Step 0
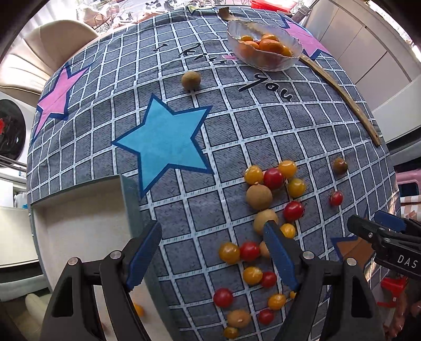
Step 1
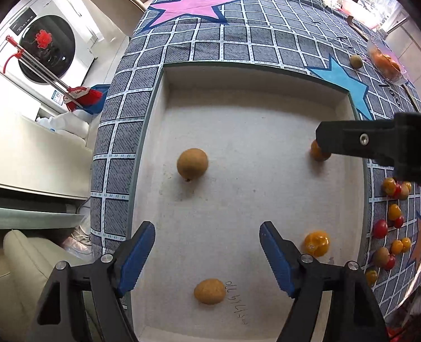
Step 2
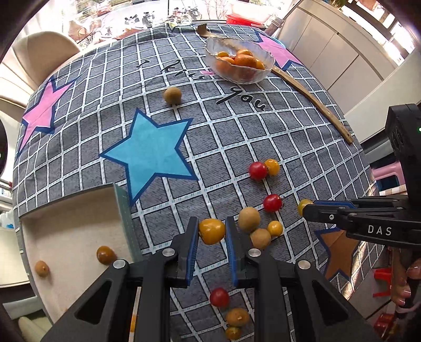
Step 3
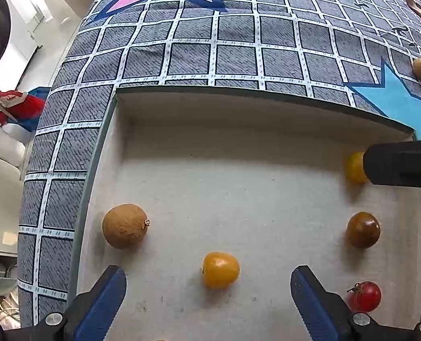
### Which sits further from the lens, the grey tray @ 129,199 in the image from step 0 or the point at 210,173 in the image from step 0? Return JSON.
{"estimate": "point at 210,173 in the image from step 0"}

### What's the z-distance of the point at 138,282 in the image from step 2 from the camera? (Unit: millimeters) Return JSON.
{"estimate_mm": 61}

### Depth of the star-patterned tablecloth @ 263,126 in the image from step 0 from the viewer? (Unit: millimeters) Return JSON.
{"estimate_mm": 184}

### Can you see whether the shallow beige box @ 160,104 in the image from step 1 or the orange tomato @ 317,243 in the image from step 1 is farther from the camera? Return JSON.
{"estimate": "shallow beige box"}

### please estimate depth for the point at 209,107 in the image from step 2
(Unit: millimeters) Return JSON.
{"estimate_mm": 218}

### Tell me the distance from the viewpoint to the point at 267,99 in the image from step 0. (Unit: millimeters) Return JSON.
{"estimate_mm": 192}

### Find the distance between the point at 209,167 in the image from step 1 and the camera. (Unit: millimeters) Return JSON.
{"estimate_mm": 154}

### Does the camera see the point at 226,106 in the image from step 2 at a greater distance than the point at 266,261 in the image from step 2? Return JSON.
{"estimate": true}

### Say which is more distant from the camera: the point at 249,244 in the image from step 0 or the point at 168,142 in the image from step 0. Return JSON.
{"estimate": "point at 168,142 in the image from step 0"}

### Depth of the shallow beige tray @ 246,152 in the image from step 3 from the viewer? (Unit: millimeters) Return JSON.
{"estimate_mm": 159}

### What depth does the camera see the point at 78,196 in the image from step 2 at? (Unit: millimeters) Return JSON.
{"estimate_mm": 135}

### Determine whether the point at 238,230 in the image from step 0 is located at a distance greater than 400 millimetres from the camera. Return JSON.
{"estimate": false}

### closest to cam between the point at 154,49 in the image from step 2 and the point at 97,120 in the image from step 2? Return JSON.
{"estimate": "point at 97,120 in the image from step 2"}

